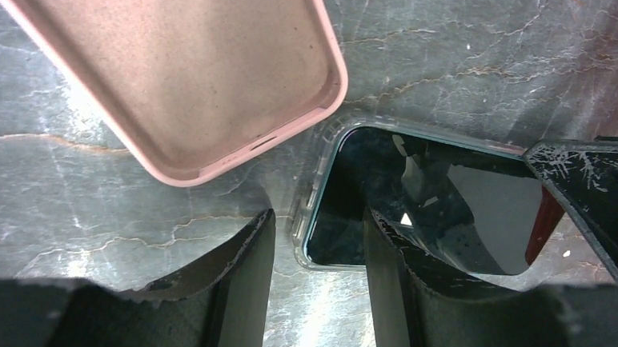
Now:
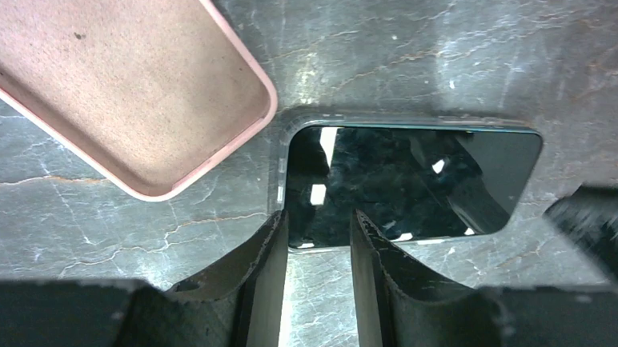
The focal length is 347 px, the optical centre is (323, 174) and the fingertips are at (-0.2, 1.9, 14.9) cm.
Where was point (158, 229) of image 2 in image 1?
[168, 220]
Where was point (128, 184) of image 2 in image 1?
[149, 160]
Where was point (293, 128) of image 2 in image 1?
[342, 125]
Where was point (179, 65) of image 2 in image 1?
[245, 26]
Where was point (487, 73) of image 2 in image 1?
[539, 102]
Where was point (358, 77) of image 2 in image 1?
[423, 81]
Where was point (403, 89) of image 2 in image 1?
[461, 104]
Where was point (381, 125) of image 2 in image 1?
[431, 138]
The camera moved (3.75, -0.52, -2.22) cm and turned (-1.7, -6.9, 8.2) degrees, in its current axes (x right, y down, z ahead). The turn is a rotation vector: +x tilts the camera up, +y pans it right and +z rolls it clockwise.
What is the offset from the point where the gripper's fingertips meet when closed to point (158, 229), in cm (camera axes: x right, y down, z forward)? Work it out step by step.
Match in image 1: (168, 220)
Lens distortion: small
Corrected for the turn = (168, 220) rotated by (1.7, 6.9, -8.2) degrees = (223, 226)
Disparity in x = 223 - 158 = 65 px
Pixels from centre = 223 - 323 = -100 px
Depth = (focal length × move right - pixels from centre × move ahead) / disparity = (347 × 3.75 - (-100) × (-2.22)) / 65 = (1301.25 - 222) / 65 = 1079.25 / 65 = 16.6 cm
Right of the camera = (x - centre x) × depth / focal length = (158 - 323) × 16.6 / 347 = -7.9 cm
Down from the camera = (y - centre y) × depth / focal length = (229 - 174) × 16.6 / 347 = 2.6 cm
From the fingertips = (right, down, depth) - fingertips = (-7.9, 2.6, 16.6) - (-0.2, 1.9, 14.9) = (-7.7, 0.7, 1.7) cm
Between the fingers? no
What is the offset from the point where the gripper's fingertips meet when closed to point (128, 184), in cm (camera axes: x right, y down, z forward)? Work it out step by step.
Match in image 1: (149, 160)
Lens distortion: small
Corrected for the turn = (149, 160) rotated by (1.7, 6.9, -8.2) degrees = (197, 172)
Disparity in x = 197 - 128 = 69 px
Pixels from centre = 197 - 323 = -126 px
Depth = (focal length × move right - pixels from centre × move ahead) / disparity = (347 × 3.75 - (-126) × (-2.22)) / 69 = (1301.25 - 279.72) / 69 = 1021.53 / 69 = 14.8 cm
Right of the camera = (x - centre x) × depth / focal length = (128 - 323) × 14.8 / 347 = -8.3 cm
Down from the camera = (y - centre y) × depth / focal length = (184 - 174) × 14.8 / 347 = 0.4 cm
From the fingertips = (right, down, depth) - fingertips = (-8.3, 0.4, 14.8) - (-0.2, 1.9, 14.9) = (-8.1, -1.5, -0.1) cm
Between the fingers? no
